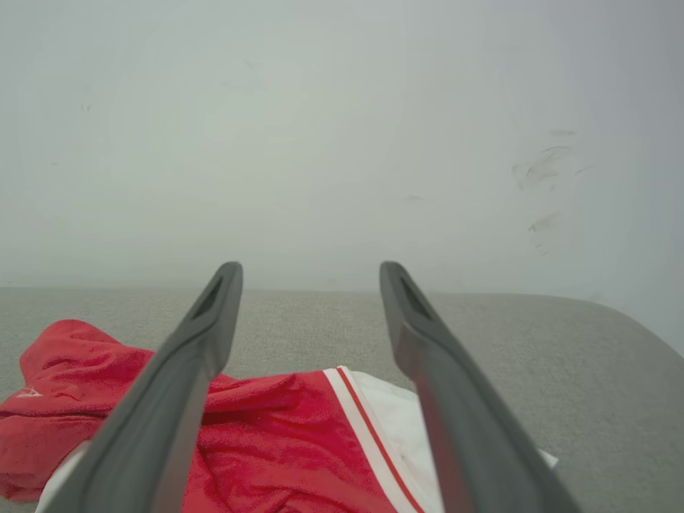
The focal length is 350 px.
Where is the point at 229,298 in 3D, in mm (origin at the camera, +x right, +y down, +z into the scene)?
(-30, 11, 92)

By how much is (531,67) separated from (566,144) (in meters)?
0.129

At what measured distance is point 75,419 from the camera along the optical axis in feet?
0.692

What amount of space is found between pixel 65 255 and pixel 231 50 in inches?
21.49

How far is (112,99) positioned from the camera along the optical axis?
1.752ft

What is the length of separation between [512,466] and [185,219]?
658 millimetres

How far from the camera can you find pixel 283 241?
2.084 ft

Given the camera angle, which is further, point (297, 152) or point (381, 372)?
point (297, 152)

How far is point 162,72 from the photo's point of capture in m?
0.515

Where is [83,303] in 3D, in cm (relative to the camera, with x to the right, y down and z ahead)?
(-35.6, 6.5, 44.1)

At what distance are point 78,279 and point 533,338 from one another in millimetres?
831

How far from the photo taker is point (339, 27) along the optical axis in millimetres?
485

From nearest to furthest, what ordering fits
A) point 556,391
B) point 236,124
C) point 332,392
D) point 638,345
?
point 332,392, point 556,391, point 638,345, point 236,124

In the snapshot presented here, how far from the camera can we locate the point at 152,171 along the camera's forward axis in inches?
23.03

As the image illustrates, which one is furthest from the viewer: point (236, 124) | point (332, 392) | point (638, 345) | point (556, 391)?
point (236, 124)

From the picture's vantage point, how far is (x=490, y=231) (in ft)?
2.005

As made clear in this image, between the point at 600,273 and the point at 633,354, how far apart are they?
326 mm

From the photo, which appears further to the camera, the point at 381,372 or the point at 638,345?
the point at 638,345

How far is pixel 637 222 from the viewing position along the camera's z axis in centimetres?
59.5

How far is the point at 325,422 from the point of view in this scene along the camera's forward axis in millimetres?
245

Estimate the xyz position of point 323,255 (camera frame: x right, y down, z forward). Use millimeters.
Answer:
(-35, -3, 644)

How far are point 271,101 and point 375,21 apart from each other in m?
0.185
